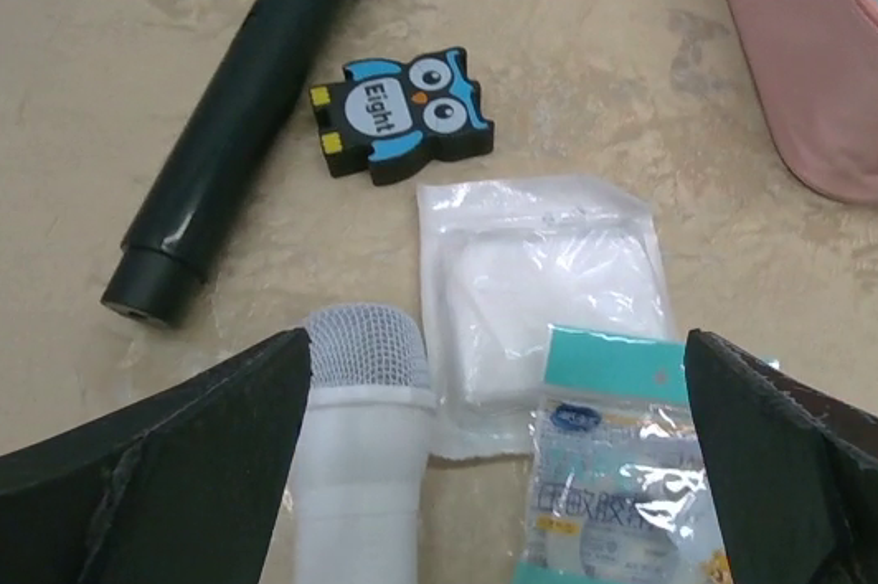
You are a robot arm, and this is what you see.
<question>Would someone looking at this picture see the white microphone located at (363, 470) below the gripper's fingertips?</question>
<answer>Yes.</answer>
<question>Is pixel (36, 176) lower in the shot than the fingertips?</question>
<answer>No.</answer>
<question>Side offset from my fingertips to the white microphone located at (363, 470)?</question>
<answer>3.8 centimetres to the left.</answer>
